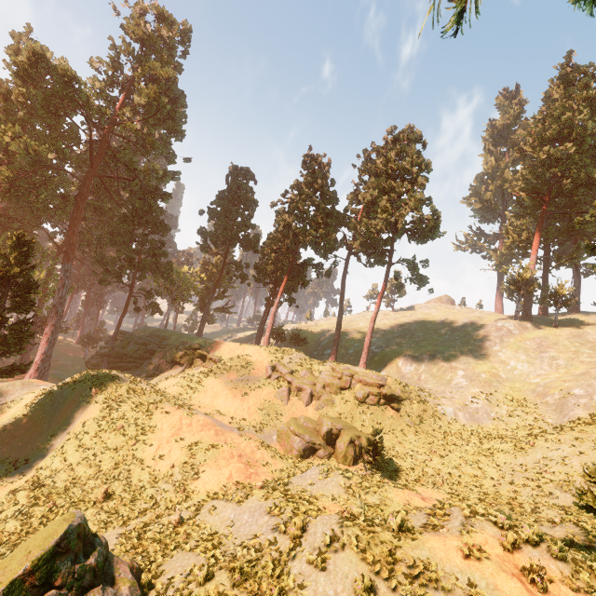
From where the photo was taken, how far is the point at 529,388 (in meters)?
32.4

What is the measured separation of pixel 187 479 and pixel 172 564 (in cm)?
734

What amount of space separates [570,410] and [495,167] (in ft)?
241

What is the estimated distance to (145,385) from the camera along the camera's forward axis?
27250 mm

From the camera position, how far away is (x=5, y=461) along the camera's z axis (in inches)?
835

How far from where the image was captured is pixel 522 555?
9023mm

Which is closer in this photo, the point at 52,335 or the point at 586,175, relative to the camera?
the point at 52,335

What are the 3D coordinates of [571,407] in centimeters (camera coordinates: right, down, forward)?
(2451, 981, 2672)

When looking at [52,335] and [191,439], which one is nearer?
[191,439]

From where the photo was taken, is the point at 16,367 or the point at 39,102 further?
the point at 39,102

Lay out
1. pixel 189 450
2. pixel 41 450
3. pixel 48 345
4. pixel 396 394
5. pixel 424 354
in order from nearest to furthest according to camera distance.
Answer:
pixel 189 450
pixel 41 450
pixel 396 394
pixel 48 345
pixel 424 354

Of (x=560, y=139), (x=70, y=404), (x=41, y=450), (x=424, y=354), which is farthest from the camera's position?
(x=560, y=139)

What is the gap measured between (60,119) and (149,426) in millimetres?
40667

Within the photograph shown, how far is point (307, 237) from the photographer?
3975 centimetres

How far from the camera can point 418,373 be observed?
4009 centimetres

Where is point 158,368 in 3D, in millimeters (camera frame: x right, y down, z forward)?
(-17972, 9076, 38469)

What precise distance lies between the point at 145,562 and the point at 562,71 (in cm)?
8429

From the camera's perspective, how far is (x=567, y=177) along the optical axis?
55.9 m

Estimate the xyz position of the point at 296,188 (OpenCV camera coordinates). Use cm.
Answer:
(-20, -1563, 4256)

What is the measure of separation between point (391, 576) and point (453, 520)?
4.11 metres

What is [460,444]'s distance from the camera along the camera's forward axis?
25547 millimetres

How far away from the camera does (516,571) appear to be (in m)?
8.40

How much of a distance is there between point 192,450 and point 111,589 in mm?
12370
